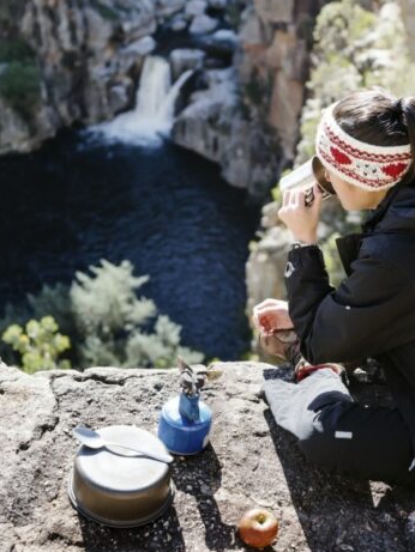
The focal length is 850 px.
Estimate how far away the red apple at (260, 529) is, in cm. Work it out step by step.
Endpoints: (236, 529), (279, 529)
Real size ~ 18.6 cm
Size in the image = 279 - 236 = 43 px
Depth = focal length * real size / size in the image = 850 * 18.6 / 43 = 367.7 cm
